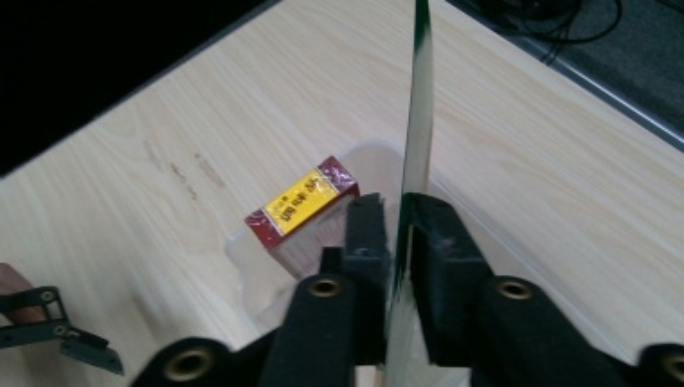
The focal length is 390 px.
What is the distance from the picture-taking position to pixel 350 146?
1.197ft

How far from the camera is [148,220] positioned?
361mm

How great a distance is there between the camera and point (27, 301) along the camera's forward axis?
23.8 centimetres

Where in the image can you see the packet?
(418,107)

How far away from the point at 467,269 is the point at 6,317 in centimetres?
29.3

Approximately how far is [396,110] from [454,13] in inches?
5.66

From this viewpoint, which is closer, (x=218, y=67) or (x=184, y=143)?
(x=184, y=143)

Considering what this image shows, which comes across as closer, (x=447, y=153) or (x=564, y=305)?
(x=564, y=305)

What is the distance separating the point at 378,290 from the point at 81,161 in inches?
16.85

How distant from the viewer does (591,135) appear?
13.21 inches

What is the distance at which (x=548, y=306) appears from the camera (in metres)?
0.06

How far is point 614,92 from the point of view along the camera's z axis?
113.1 cm

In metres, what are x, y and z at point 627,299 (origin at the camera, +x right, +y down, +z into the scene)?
(0.209, 0.078, 0.275)

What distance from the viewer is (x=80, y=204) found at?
38.1 cm

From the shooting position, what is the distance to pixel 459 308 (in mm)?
72

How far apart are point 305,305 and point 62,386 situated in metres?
0.34

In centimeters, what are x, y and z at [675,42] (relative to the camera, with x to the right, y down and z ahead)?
(104.0, -47.1, 117.1)

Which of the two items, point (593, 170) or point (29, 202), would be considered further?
point (29, 202)
